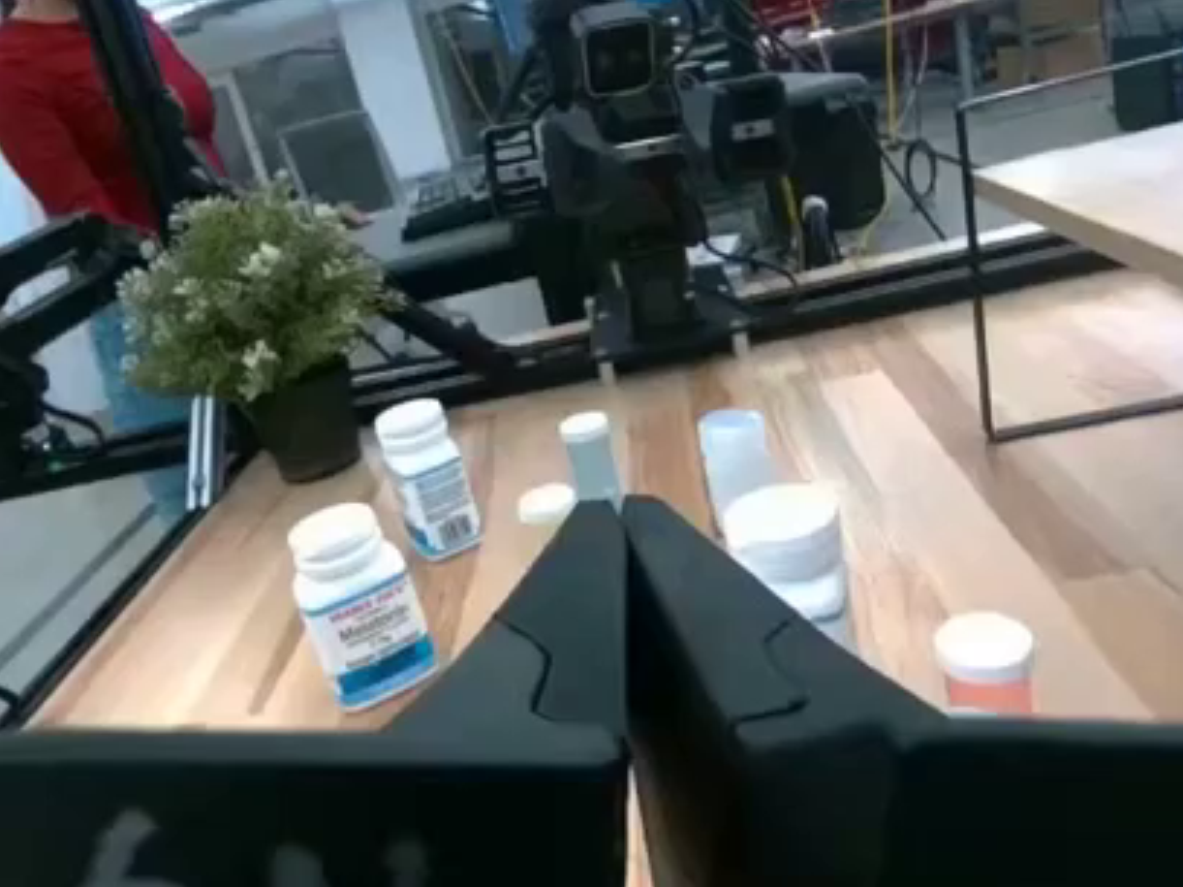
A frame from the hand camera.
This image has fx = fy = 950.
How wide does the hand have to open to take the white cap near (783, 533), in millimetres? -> Around 37 mm across.
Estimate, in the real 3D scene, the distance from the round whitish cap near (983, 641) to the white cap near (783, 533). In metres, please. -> They're about 0.068 m apart.
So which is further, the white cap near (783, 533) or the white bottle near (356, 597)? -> The white bottle, I'd say.
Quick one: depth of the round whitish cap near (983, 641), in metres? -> Estimated at 0.278 m.
